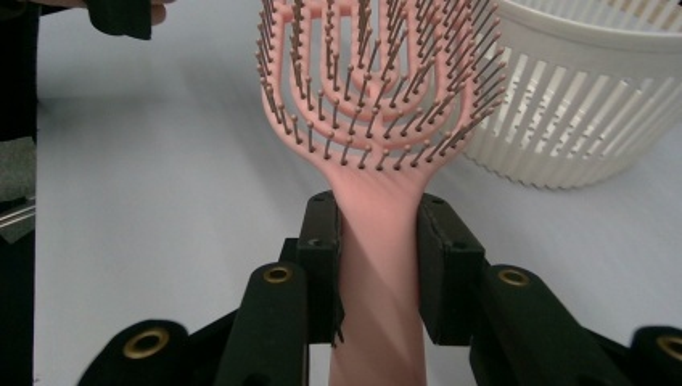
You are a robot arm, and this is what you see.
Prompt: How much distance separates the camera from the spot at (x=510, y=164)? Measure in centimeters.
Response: About 20.2 centimeters.

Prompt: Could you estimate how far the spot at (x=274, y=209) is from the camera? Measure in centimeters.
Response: About 21.4 centimeters.

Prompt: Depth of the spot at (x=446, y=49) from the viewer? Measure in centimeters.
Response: About 8.3 centimeters.

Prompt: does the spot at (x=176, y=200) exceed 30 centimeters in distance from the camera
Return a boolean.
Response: False

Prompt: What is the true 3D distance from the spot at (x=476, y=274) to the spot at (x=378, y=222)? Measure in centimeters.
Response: About 2.5 centimeters.

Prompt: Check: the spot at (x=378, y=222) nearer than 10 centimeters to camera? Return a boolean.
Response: True

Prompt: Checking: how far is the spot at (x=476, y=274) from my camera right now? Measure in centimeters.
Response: About 7.0 centimeters.

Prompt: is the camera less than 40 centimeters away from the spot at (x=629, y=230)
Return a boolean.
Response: True

